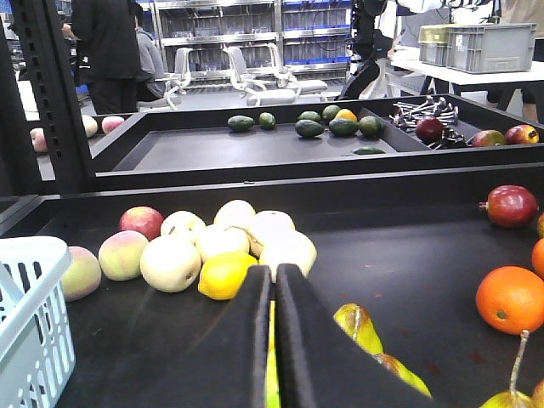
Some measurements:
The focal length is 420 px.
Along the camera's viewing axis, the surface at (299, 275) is 107 mm out.
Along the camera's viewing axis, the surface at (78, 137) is 858 mm out.
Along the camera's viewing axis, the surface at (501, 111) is 1272 mm out.
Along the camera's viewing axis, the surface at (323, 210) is 850 mm out.
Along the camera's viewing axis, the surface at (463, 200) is 847 mm out.
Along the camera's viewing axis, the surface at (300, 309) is 90 mm out.
